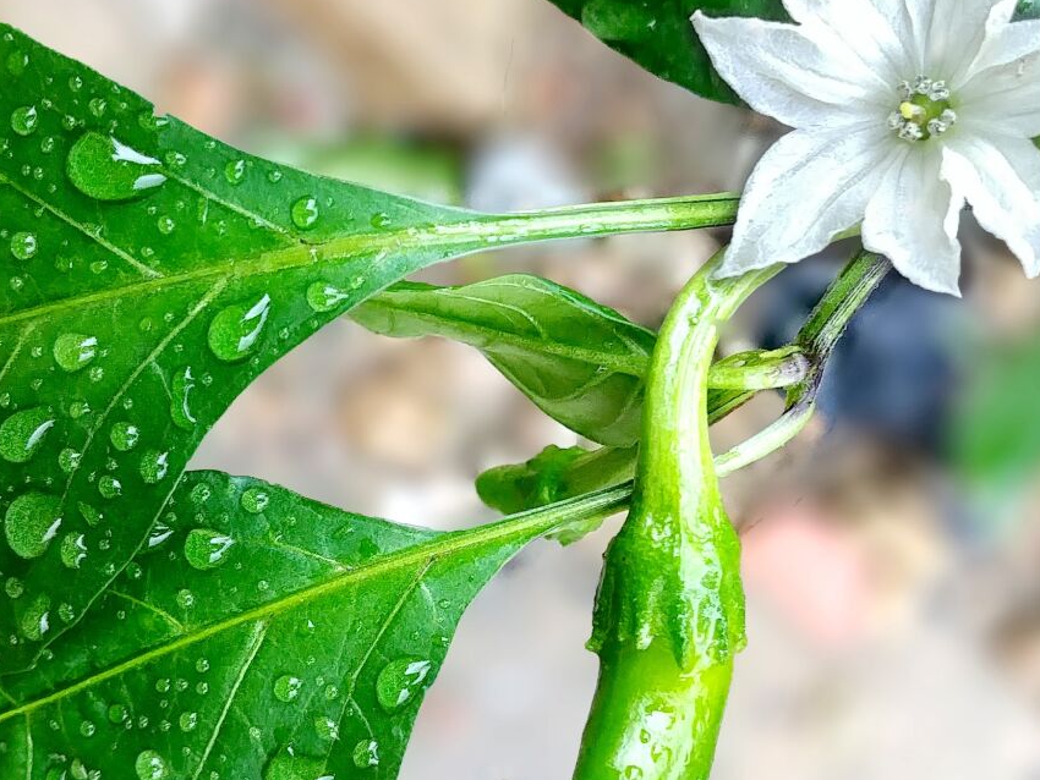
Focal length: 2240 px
How long is it, the pepper stem @ 679,498, in cm?
approximately 2.0 centimeters
Tell me the width of the pepper stem @ 679,498 in the real world. [cm]
approximately 0.4 centimeters
distance from camera to the pepper stem @ 679,498, in cm?
approximately 11.1 centimeters
